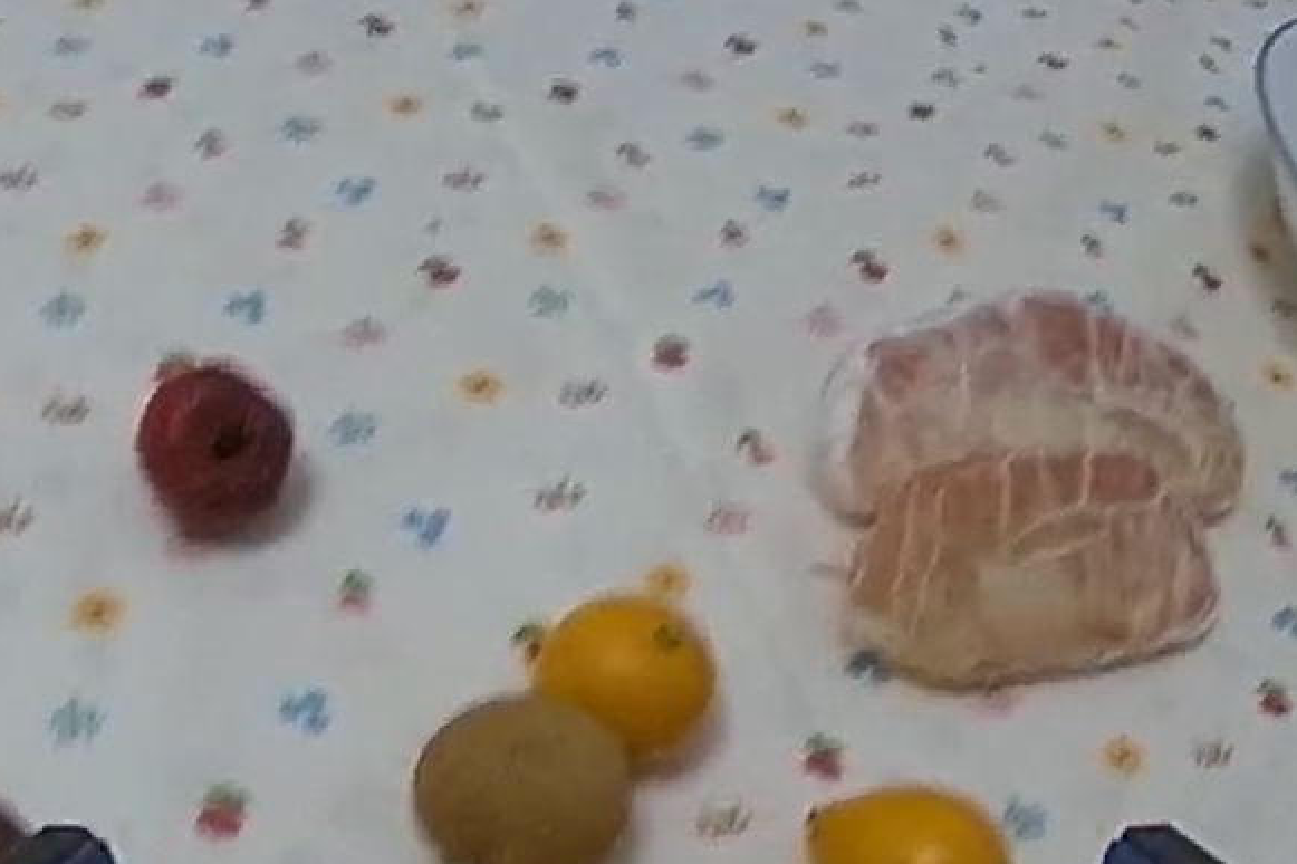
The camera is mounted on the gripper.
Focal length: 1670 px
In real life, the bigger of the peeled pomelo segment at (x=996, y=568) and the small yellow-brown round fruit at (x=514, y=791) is the peeled pomelo segment.
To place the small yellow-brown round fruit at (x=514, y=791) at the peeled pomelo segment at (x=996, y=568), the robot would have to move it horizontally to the right in the image.
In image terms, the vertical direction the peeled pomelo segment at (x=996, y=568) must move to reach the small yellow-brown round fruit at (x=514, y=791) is down.
